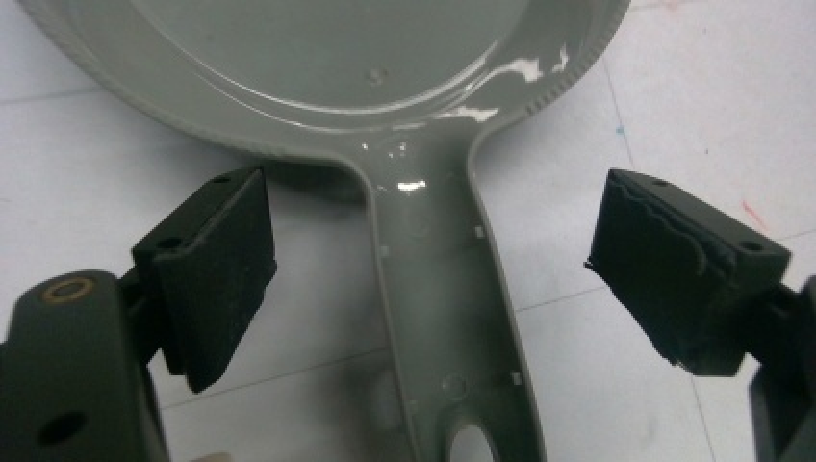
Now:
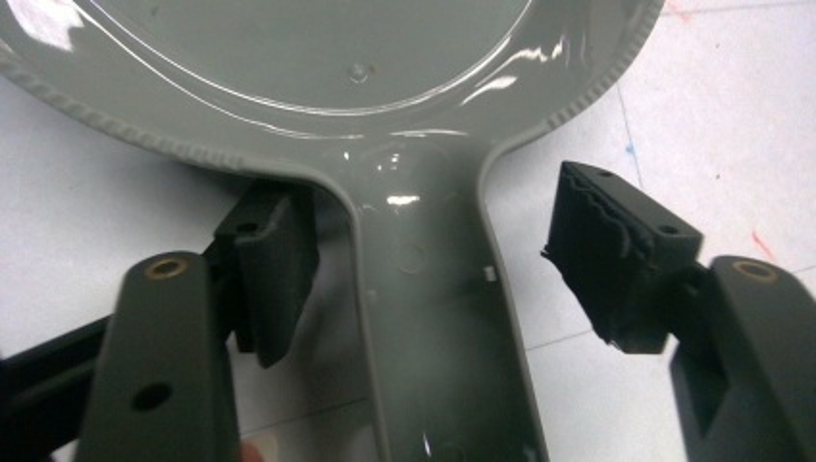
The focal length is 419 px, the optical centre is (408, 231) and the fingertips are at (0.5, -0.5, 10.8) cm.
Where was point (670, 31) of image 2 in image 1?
[658, 20]
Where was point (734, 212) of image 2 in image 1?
[724, 184]
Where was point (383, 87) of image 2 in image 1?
[396, 88]
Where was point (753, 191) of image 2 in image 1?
[743, 164]
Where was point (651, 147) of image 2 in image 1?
[641, 127]
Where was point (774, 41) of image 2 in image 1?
[764, 23]
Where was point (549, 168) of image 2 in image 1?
[545, 151]
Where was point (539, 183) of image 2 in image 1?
[535, 163]
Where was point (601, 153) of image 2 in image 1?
[593, 135]
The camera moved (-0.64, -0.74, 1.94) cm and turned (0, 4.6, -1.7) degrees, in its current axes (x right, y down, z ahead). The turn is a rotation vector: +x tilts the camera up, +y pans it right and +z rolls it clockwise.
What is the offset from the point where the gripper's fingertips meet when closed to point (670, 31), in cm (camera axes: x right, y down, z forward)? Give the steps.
Match in image 1: (658, 20)
Lens distortion: small
Corrected for the turn = (658, 20) rotated by (0, -4.6, 1.7) degrees = (620, 36)
Shift in x = 620 − 670 = -50 px
Pixels from centre = 620 − 408 = 212 px
Depth = (focal length × move right − pixels from centre × move ahead) / shift = (419 × (-0.64) − 212 × 1.94) / (-50) = (-268.16 − 411.28) / (-50) = -679.44 / (-50) = 13.6 cm
Right of the camera = (x − centre x) × depth / focal length = (670 − 408) × 13.6 / 419 = 8.5 cm
Down from the camera = (y − centre y) × depth / focal length = (31 − 231) × 13.6 / 419 = -6.5 cm
Offset = (right, down, depth) − fingertips = (8.5, -6.5, 13.6) − (0.5, -0.5, 10.8) = (8.0, -6.0, 2.8) cm
Between the fingers? no
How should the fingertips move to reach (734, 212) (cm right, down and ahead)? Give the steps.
Match in image 1: (724, 184)
Lens distortion: small
Corrected for the turn = (724, 184) rotated by (0, -4.6, 1.7) degrees = (675, 195)
Shift in x = 675 − 734 = -59 px
Pixels from centre = 675 − 408 = 267 px
Depth = (focal length × move right − pixels from centre × move ahead) / shift = (419 × (-0.64) − 267 × 1.94) / (-59) = (-268.16 − 517.98) / (-59) = -786.14 / (-59) = 13.3 cm
Right of the camera ≈ 10.5 cm
Down from the camera ≈ -0.6 cm
Offset = (right, down, depth) − fingertips = (10.5, -0.6, 13.3) − (0.5, -0.5, 10.8) = (10.0, -0.1, 2.5) cm
Between the fingers? no
